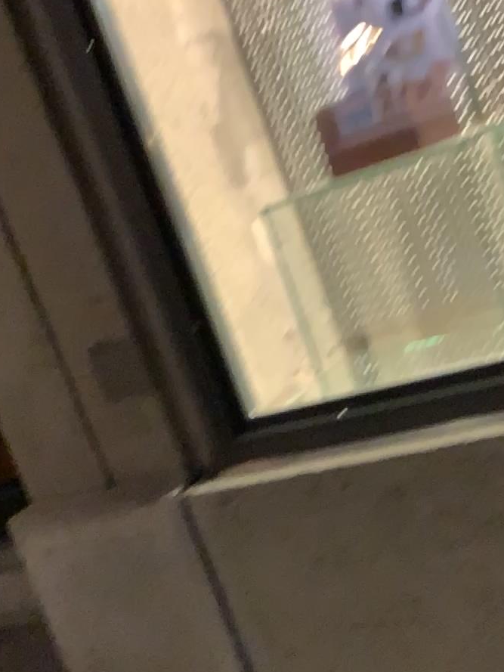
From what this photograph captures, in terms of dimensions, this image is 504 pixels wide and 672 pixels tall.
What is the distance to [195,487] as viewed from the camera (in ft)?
5.41

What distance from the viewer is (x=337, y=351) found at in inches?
85.1

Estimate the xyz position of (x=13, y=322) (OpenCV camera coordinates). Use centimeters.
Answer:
(-34, -2, 173)

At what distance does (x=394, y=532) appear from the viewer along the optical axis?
5.05ft

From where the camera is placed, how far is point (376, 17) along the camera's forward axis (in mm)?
1695

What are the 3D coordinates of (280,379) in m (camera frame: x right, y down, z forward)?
(0.04, 0.06, 1.79)

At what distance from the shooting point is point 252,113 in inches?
81.1

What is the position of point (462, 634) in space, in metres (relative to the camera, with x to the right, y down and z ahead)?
(0.27, 0.39, 1.54)

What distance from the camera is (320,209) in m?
2.14

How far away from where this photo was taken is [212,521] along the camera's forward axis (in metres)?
1.67

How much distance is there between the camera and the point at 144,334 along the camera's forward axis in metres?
1.67

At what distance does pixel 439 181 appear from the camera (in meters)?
2.06
